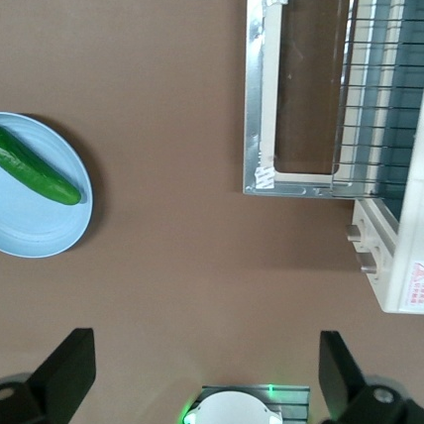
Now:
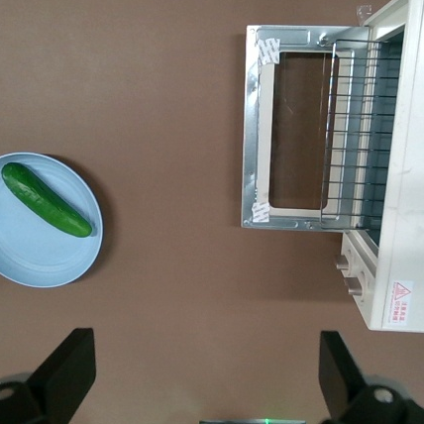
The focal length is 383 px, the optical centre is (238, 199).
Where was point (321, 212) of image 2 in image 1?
[332, 178]
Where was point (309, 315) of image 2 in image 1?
[316, 284]
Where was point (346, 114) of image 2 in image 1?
[364, 65]
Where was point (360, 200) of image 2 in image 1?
[375, 165]
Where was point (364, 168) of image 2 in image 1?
[381, 129]
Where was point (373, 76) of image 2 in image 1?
[399, 18]
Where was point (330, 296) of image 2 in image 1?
[338, 265]
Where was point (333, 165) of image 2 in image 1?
[347, 126]
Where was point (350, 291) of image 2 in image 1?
[363, 269]
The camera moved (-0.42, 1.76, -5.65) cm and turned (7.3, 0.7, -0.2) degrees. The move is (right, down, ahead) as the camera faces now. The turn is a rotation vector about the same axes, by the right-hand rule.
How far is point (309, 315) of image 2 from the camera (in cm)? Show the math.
Same point in image 1: (316, 284)
Lens distortion: small
With the camera's turn undone = (316, 284) rotated by (-7.3, -0.7, 0.2) degrees = (314, 337)
Shift in y = 337 − 315 = 22 px
Pixels from centre = 337 − 199 = 138 px
Depth = (focal length × move down − pixels from centre × move ahead) / shift = (383 × 1.76 − 138 × (-5.65)) / 22 = (674.08 − (-779.7)) / 22 = 1453.78 / 22 = 66.1 cm
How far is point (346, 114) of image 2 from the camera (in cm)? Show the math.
Same point in image 1: (364, 65)
Lens distortion: small
With the camera's turn undone = (364, 65) rotated by (-7.3, -0.7, 0.2) degrees = (355, 119)
Shift in x = 355 − 346 = 9 px, too small to triangulate
Estimated depth ≈ 53.2 cm
